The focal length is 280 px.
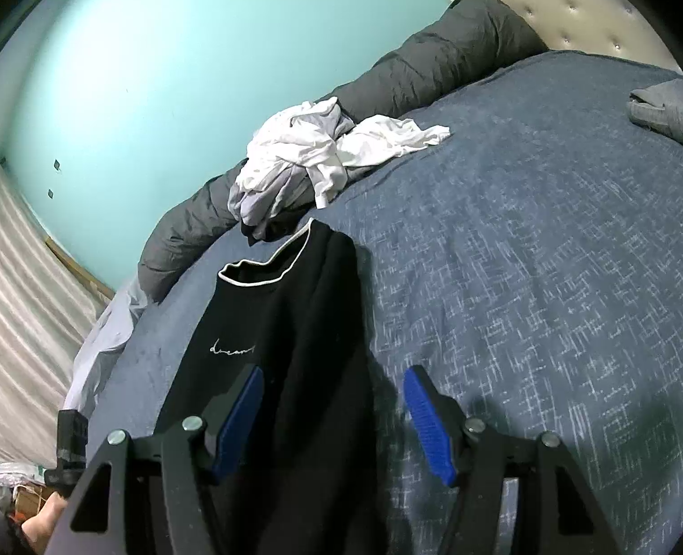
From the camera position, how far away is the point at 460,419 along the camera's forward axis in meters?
0.07

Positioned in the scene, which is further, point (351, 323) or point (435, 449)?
point (351, 323)

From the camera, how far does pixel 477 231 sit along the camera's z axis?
234 millimetres

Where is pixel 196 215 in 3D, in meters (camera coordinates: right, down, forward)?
(-0.533, -0.237, 0.903)

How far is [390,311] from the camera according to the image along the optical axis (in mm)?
238

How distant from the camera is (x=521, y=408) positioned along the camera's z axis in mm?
116

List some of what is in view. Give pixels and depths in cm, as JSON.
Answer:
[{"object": "white-trimmed collar", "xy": [269, 271], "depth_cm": 40.4}, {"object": "blue woven bedspread", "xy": [537, 269], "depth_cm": 16.7}]

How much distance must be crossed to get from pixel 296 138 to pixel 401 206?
28.2cm

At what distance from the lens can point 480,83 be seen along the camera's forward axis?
52.4cm

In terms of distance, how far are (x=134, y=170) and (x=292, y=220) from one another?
120.6cm

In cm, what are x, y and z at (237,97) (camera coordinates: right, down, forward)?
(-43.0, -76.9, 92.5)

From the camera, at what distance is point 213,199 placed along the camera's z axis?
899mm

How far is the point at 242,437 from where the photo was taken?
0.251 feet

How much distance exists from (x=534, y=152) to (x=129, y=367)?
44.32 inches

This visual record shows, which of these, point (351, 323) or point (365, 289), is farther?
point (365, 289)

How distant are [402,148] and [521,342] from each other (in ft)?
1.45

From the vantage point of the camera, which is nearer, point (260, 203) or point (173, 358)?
point (173, 358)

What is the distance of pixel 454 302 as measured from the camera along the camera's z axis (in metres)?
0.20
